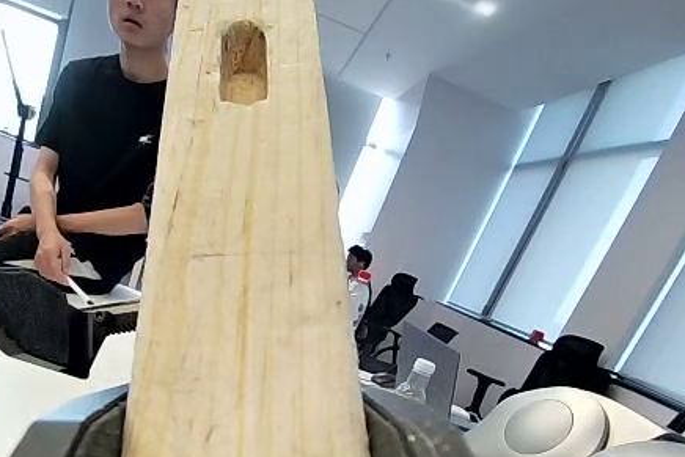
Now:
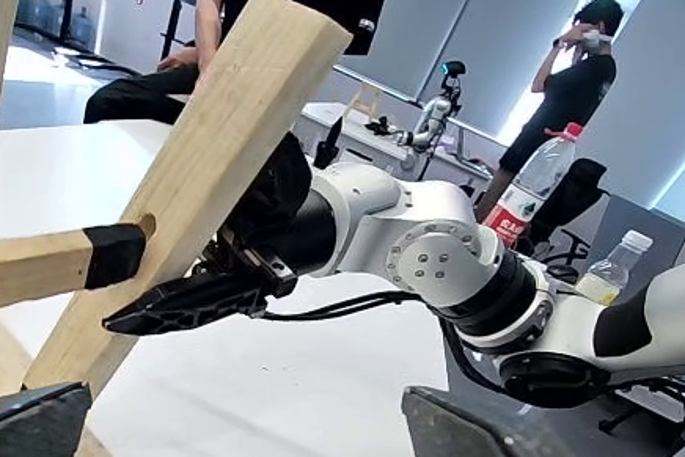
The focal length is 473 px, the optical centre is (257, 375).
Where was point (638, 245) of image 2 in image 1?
[426, 370]
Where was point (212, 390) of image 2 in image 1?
out of view
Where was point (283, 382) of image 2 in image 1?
out of view
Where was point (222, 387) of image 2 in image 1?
out of view
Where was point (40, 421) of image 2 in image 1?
on the gripper
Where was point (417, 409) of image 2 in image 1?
on the gripper
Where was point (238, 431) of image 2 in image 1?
out of view
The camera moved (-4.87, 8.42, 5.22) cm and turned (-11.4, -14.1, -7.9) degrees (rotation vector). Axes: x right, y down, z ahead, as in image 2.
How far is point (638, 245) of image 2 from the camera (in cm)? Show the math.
In image 1: (426, 370)
Lens distortion: small
Without the rotation = (426, 370) rotated by (11.4, 14.1, 7.9) degrees = (584, 303)
Shift in y = 303 - 245 = 58 px
Pixels from centre = 303 - 375 = -72 px
Depth = (focal length · move down - pixels from centre · move ahead) / shift = (473 · 8.42 - (-72) · 5.22) / 58 = (3982.66 - (-375.84)) / 58 = 4358.5 / 58 = 75.1 cm
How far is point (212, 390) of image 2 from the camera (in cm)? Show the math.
In image 1: out of view, so can't triangulate
Estimated depth ≈ 38.7 cm
